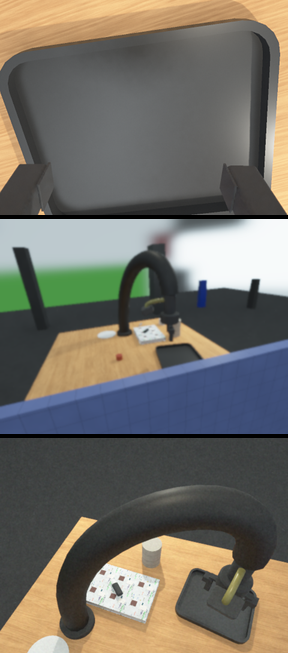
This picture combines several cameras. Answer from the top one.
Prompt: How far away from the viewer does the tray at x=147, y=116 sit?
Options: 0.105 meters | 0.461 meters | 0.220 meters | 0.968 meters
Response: 0.220 meters

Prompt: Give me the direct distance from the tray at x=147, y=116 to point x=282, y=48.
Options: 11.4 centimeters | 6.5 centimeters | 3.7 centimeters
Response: 11.4 centimeters

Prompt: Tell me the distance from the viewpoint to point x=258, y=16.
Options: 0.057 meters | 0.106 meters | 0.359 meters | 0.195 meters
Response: 0.195 meters

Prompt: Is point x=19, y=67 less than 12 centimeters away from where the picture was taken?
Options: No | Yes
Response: No

